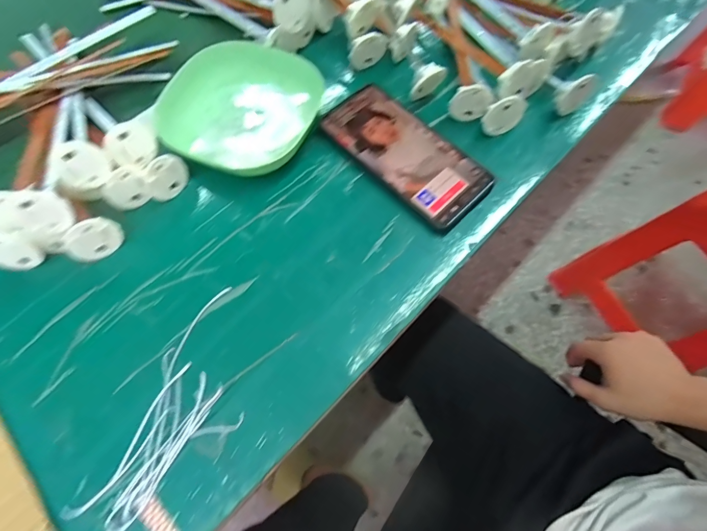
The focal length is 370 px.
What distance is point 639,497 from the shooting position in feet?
1.11

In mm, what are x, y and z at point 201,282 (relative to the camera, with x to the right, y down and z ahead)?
(-125, 14, 306)

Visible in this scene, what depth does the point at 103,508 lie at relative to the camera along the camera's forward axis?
0.24 meters

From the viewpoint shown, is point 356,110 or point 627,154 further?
point 627,154

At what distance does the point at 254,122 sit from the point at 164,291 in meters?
0.18

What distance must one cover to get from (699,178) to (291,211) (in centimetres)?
148.7

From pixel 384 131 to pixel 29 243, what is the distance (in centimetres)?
31.4

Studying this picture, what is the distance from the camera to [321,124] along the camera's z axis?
14.04 inches

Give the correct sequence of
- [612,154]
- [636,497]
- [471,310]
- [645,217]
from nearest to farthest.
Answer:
[636,497], [471,310], [645,217], [612,154]

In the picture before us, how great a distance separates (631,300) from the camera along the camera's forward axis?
109.9 centimetres

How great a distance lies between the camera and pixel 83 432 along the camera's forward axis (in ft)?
0.87

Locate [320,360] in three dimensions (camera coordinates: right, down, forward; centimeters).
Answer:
(-2.6, 7.4, 29.0)

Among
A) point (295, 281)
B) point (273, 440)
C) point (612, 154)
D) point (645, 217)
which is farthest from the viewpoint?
point (612, 154)

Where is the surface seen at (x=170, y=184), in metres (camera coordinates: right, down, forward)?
(-0.161, -0.072, 0.328)

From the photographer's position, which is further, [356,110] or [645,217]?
[645,217]

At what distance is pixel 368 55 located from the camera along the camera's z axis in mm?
389

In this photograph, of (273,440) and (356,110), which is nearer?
(273,440)

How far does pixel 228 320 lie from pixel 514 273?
3.300 feet

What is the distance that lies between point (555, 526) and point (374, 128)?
0.44 m

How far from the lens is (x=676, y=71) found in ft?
4.46

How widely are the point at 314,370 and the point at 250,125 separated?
24.4cm

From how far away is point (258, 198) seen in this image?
339 mm

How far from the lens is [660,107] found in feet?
4.49
